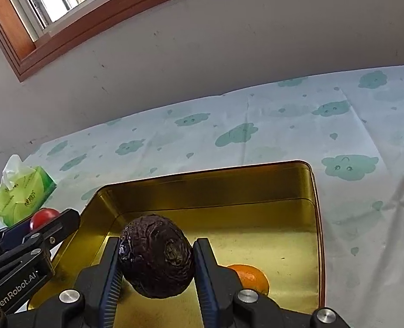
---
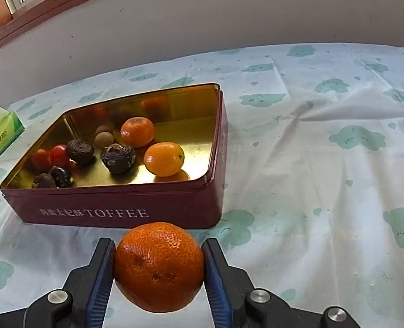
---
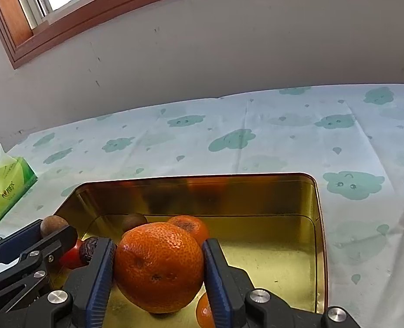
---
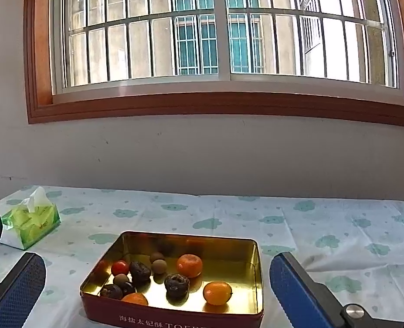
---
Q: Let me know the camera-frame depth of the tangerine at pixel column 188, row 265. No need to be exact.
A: 40 cm
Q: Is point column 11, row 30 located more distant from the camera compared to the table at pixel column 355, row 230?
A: yep
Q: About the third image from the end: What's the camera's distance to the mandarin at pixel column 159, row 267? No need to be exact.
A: 10 cm
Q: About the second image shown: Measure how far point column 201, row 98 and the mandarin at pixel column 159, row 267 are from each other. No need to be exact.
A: 26 cm
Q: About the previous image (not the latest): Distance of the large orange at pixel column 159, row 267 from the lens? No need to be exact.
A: 10 cm
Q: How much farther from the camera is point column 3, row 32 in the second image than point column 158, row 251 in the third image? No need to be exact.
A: 59 cm
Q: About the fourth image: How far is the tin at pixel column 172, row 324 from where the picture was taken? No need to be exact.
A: 28 cm
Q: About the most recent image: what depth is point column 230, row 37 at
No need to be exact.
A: 85 cm
